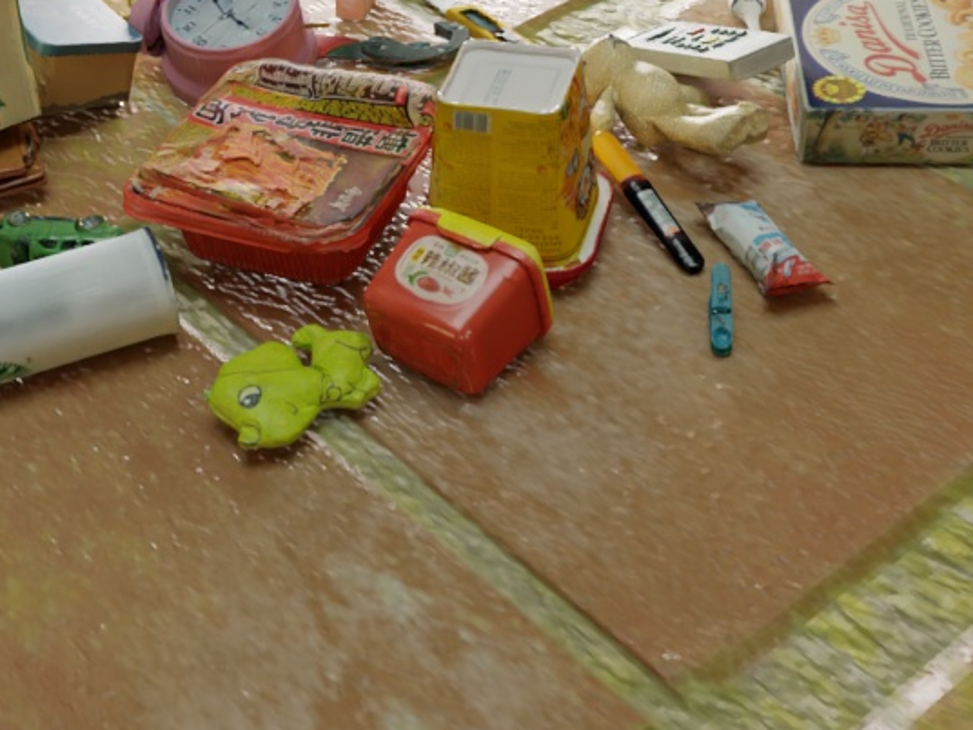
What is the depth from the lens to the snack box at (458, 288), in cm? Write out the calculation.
Edge pixels: (394, 246), (543, 337)
Real size across the view ≈ 10.0 cm
Size in pixels = √((543 - 394)² + (337 - 246)²) = 175 px
Focal length ≈ 1670 px
Distance from the camera = focal length × real size / size in pixels = 1670 × 10.0 / 175 = 95.4 cm
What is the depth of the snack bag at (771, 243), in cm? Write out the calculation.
Edge pixels: (699, 207), (828, 282)
Real size across the view ≈ 9.0 cm
Size in pixels = √((828 - 699)² + (282 - 207)²) = 149 px
Distance from the camera = focal length × real size / size in pixels = 1670 × 9.0 / 149 = 100.9 cm
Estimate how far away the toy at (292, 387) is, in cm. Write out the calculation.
Edge pixels: (217, 418), (372, 340)
Real size across the view ≈ 9.8 cm
Size in pixels = √((372 - 217)² + (418 - 340)²) = 174 px
Distance from the camera = focal length × real size / size in pixels = 1670 × 9.8 / 174 = 94.1 cm
